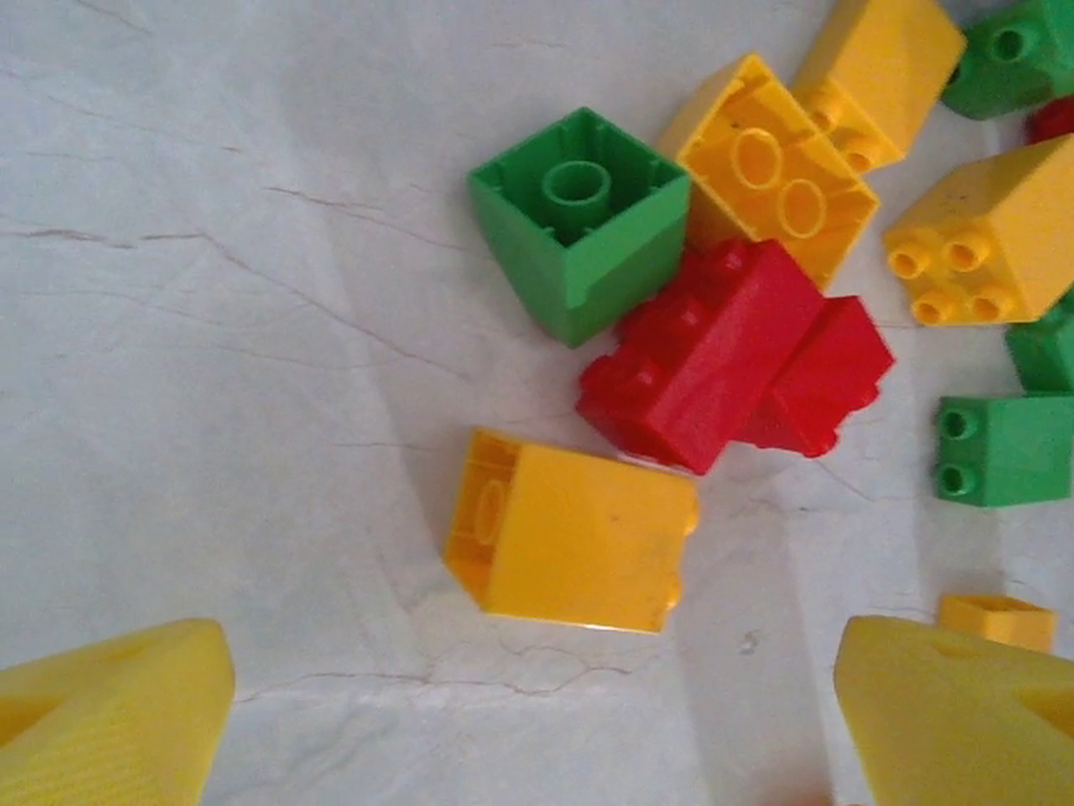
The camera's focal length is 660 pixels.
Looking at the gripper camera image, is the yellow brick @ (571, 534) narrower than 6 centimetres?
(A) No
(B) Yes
(B) Yes
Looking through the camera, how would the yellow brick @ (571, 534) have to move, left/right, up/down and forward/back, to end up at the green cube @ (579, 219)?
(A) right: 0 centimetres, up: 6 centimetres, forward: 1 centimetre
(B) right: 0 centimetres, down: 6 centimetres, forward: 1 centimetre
(A) right: 0 centimetres, up: 6 centimetres, forward: 1 centimetre
